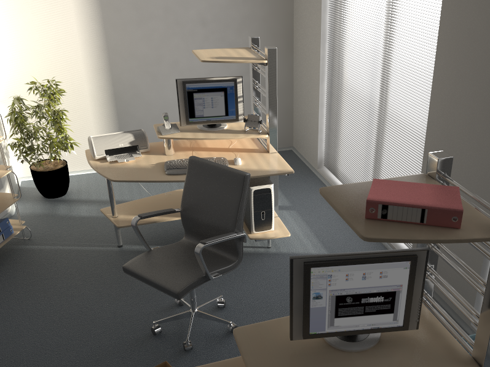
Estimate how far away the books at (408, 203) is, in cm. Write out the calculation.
Edge pixels: (366, 198), (463, 209)
Physical span ≈ 34.7 cm
Span in pixels = √((463 − 366)² + (209 − 198)²) = 98 px
Focal length ≈ 550 px
Distance from the camera = focal length × physical span / span in pixels = 550 × 34.7 / 98 = 194.7 cm
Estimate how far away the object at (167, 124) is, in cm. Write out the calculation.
Edge pixels: (163, 113), (177, 132)
Physical span ≈ 19.2 cm
Span in pixels = √((177 − 163)² + (132 − 113)²) = 24 px
Distance from the camera = focal length × physical span / span in pixels = 550 × 19.2 / 24 = 440.0 cm
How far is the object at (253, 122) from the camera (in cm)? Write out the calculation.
Edge pixels: (259, 115), (259, 133)
Physical span ≈ 14.5 cm
Span in pixels = 133 − 115 = 18 px
Distance from the camera = focal length × physical span / span in pixels = 550 × 14.5 / 18 = 443.1 cm
